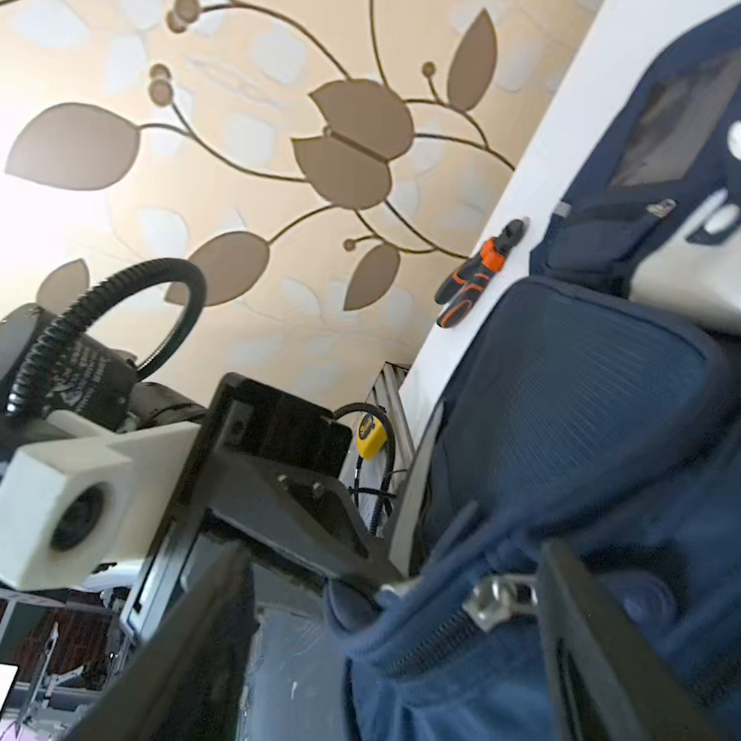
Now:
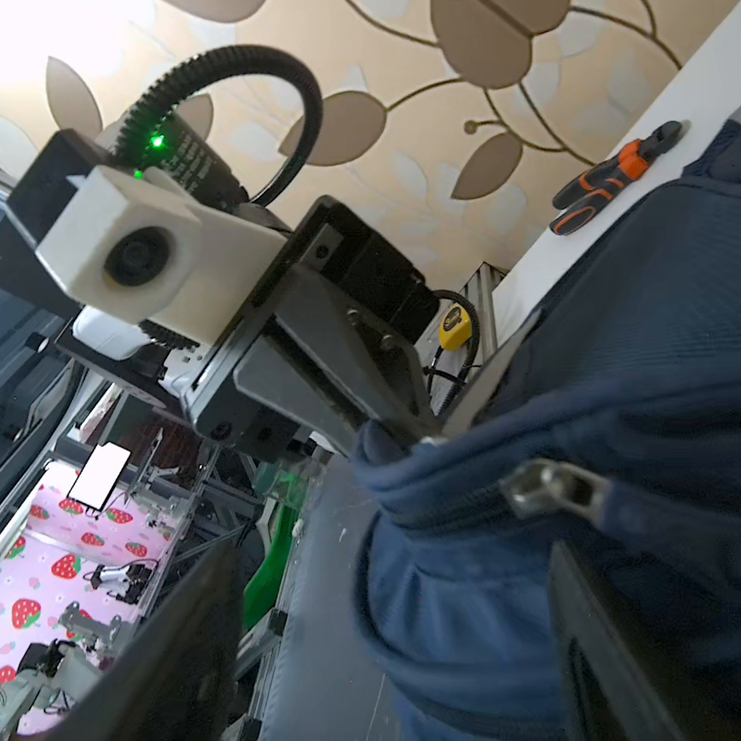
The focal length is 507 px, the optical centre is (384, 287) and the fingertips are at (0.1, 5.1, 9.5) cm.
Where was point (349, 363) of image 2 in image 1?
[295, 532]
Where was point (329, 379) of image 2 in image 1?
[281, 555]
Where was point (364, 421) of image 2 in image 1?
[324, 583]
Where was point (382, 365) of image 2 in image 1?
[321, 517]
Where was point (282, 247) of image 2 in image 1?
[196, 434]
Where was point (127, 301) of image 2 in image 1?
[72, 564]
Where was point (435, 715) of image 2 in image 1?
out of view
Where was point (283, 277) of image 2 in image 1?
[206, 466]
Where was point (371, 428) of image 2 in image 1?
[334, 588]
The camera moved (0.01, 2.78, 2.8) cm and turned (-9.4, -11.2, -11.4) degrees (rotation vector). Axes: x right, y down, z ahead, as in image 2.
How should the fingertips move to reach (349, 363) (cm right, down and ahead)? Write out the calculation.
Same point in image 1: (295, 532)
Lens distortion: small, but non-square pixels can throw off triangulation
Depth by eye: about 18.1 cm
Right of the camera: about -1.2 cm
Down from the camera: about 2.5 cm
Offset = (right, down, depth) - fingertips = (-1.2, 2.5, 18.1) - (0.1, 5.1, 9.5) = (-1.3, -2.6, 8.6) cm
Is that point where the fingertips would close? no
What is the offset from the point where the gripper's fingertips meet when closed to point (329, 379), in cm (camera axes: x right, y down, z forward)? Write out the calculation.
Same point in image 1: (281, 555)
Lens distortion: small, but non-square pixels can throw off triangulation
Depth by eye: about 18.9 cm
Right of the camera: about -2.0 cm
Down from the camera: about 3.2 cm
Offset = (right, down, depth) - fingertips = (-2.0, 3.2, 18.9) - (0.1, 5.1, 9.5) = (-2.1, -1.9, 9.4) cm
Is that point where the fingertips would close? no
